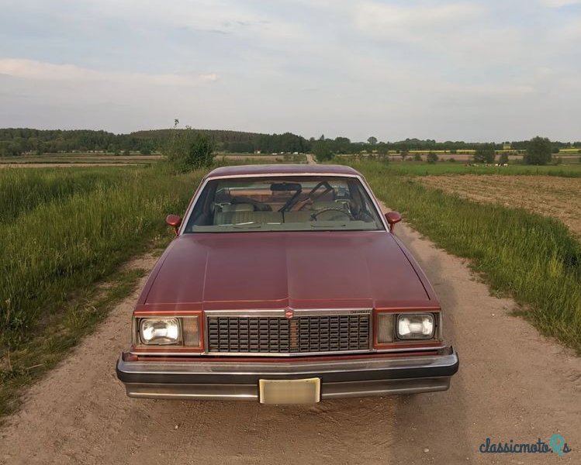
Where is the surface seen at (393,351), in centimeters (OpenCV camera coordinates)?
(58, 66, 263)

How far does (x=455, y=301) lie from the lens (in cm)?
539

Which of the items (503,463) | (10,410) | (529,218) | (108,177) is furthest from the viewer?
(108,177)

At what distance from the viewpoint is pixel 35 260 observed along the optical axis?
566 centimetres

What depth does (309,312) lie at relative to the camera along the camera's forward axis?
2.55m

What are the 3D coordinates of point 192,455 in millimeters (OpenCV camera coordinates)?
(-544, 1241, 2631)

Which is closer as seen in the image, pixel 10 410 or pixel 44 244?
pixel 10 410

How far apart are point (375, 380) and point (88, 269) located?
4.82 meters

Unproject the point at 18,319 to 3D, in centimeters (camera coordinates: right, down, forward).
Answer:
(-249, 80, 432)

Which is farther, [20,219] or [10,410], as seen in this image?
[20,219]

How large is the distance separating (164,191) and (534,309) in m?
10.4

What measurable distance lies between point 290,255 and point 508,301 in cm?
346

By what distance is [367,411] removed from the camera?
308 cm

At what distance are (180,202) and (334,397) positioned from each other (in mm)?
10777

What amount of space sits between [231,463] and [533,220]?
9.73m

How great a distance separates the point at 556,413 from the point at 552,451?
1.49ft

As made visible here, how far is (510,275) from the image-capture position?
235 inches

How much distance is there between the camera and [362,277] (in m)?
2.83

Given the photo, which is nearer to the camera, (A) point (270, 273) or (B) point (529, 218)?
(A) point (270, 273)

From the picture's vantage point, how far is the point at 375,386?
101 inches

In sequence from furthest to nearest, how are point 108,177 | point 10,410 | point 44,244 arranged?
1. point 108,177
2. point 44,244
3. point 10,410

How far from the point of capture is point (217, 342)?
2.61 meters

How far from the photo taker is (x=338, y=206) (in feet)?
13.6
